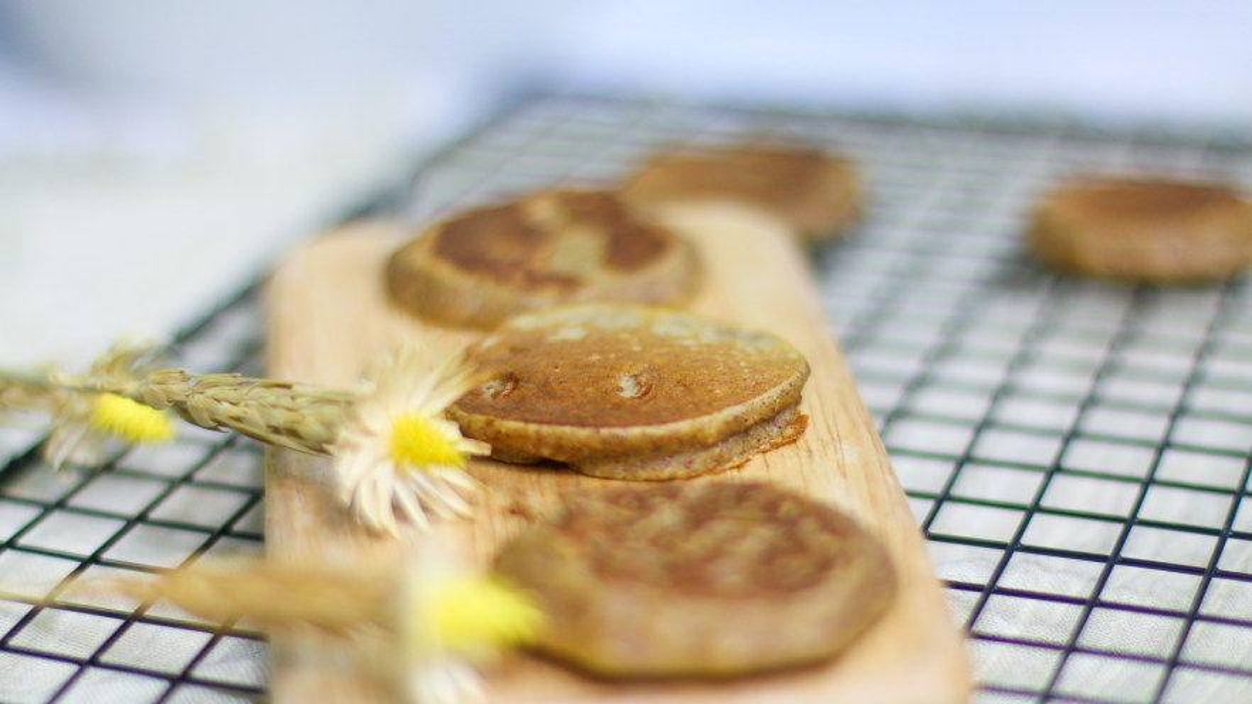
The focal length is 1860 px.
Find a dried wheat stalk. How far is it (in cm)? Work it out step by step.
Position in the image: (242, 406)
Edge pixels: (63, 386), (338, 420)
Size in the image = √((338 - 63)² + (420 - 386)²) = 277 px
Actual size ≈ 5.8 cm
Depth = focal length × actual size / size in the image = 1860 × 5.8 / 277 = 38.9 cm
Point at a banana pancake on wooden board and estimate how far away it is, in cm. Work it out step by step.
Position in the image: (697, 579)
Edge pixels: (496, 571), (893, 579)
Size in the image = √((893 - 496)² + (579 - 571)²) = 397 px
Actual size ≈ 7.3 cm
Depth = focal length × actual size / size in the image = 1860 × 7.3 / 397 = 34.2 cm
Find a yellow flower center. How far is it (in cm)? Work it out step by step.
Position in the image: (483, 613)
Edge pixels: (430, 605), (542, 619)
Size in the image = √((542 - 430)² + (619 - 605)²) = 113 px
Actual size ≈ 2.0 cm
Depth = focal length × actual size / size in the image = 1860 × 2.0 / 113 = 32.9 cm
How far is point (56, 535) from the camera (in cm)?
43.7
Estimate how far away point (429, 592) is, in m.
0.32
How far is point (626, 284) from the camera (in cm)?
48.1
